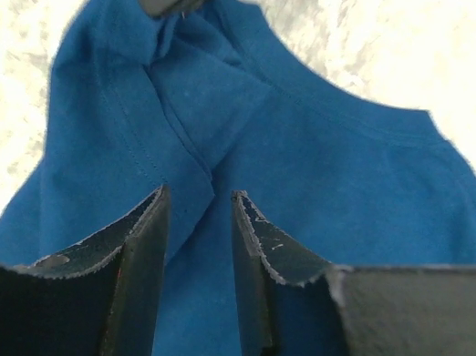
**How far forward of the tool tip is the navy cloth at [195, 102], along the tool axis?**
Around 7.2 cm

